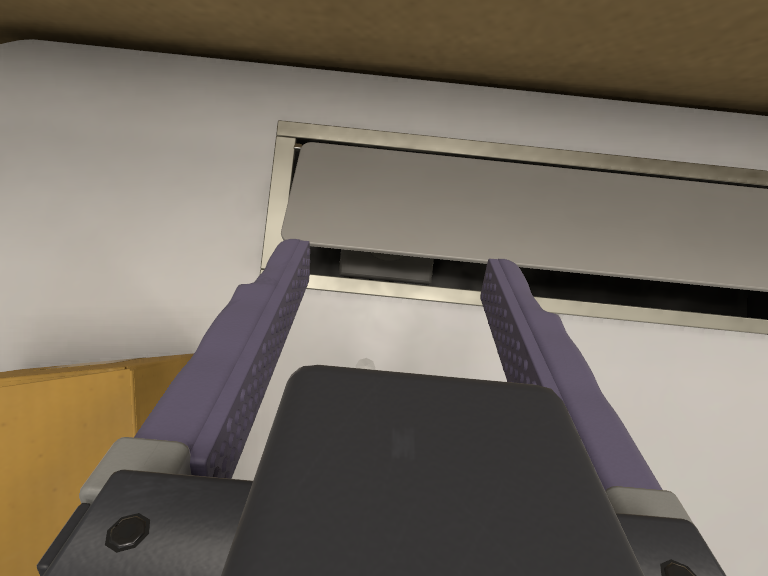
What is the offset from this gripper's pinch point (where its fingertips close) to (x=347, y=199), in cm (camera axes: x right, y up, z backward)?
(-3.0, 5.3, -13.6)

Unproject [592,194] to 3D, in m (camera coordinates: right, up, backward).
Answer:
(0.149, 0.067, -0.320)

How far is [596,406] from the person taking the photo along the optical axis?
9.6cm

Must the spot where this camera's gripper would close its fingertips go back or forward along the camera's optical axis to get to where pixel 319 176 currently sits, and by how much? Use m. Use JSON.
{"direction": "forward", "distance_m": 0.145}

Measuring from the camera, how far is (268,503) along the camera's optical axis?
35 millimetres

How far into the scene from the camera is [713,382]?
1.060 ft

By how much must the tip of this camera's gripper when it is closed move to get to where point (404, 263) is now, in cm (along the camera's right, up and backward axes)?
(1.3, 1.5, -23.3)

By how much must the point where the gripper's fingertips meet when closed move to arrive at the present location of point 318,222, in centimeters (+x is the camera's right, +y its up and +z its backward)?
(-4.8, 3.6, -12.5)

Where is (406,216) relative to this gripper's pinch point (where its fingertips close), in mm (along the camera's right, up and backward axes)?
(10, 41, -132)

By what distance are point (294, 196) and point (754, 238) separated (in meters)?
0.318

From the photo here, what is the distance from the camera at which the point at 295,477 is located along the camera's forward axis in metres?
0.037

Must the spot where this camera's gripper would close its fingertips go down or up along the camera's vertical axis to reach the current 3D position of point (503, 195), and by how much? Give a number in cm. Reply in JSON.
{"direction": "up", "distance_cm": 5.8}

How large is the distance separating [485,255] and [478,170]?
0.074 metres

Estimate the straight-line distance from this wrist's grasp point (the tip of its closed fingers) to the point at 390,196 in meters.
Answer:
0.150

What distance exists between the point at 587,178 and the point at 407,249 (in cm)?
15.0

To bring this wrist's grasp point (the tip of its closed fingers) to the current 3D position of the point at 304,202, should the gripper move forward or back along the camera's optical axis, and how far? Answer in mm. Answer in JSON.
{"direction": "forward", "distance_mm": 133}

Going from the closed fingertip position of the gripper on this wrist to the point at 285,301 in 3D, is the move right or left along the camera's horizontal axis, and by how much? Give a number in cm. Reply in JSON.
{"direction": "left", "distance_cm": 3.4}

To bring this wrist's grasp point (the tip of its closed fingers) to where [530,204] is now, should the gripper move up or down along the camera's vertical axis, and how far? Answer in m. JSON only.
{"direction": "up", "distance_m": 0.051}

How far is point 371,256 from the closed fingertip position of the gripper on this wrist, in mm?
234

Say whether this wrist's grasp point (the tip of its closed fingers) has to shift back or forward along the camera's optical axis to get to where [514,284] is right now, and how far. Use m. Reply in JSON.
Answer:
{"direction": "back", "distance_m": 0.023}
